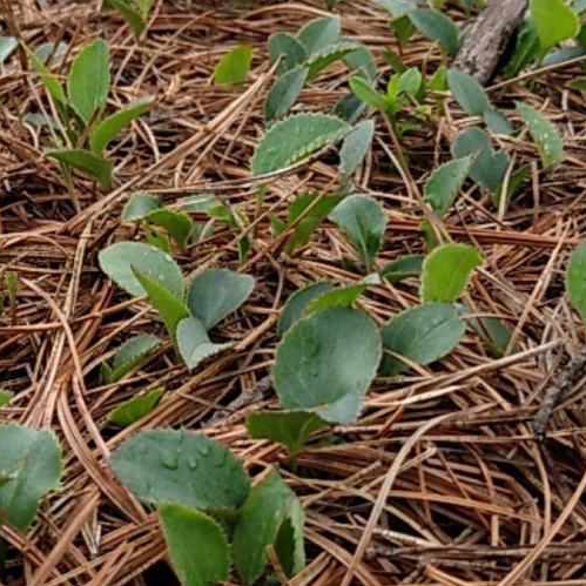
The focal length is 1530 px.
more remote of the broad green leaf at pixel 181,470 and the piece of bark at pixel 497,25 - the piece of bark
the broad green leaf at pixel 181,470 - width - 2 cm
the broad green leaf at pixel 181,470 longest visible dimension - 4 cm
